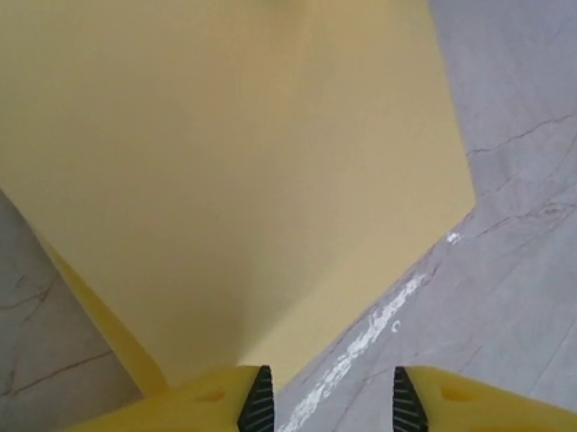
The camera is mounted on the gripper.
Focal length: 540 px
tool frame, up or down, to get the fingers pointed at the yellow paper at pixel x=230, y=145 The gripper should go up.
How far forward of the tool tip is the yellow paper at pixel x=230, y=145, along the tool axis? 2.0 centimetres in the pointing direction.
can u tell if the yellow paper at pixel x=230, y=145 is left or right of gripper Going by the photo, left.
